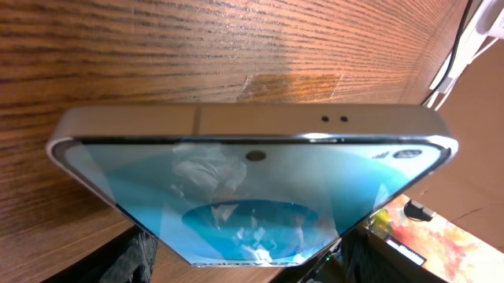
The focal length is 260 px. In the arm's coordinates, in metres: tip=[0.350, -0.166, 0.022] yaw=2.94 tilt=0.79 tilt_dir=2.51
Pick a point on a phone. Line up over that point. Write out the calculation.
Phone: at (247, 181)
Where the gripper would land: (249, 232)
Gap right in the image ≈ -0.008 m
Gap up in the image ≈ 0.043 m
Image right, in the arm's axes = (cos(yaw), sin(yaw)) = (cos(2.94), sin(2.94)) = (-0.980, 0.200)
Image up, in the arm's axes = (-sin(yaw), cos(yaw)) = (-0.200, -0.980)
Move = gap right * image right + gap up * image up = -0.008 * (-0.980, 0.200) + 0.043 * (-0.200, -0.980) = (-0.001, -0.044) m
Goal = tip + move = (0.350, -0.166) + (-0.001, -0.044) = (0.349, -0.210) m
Distance to move = sqrt((-0.001)^2 + (-0.044)^2) = 0.044 m
Lined up before the move (within 0.02 m)? 0.044 >= 0.02, so no
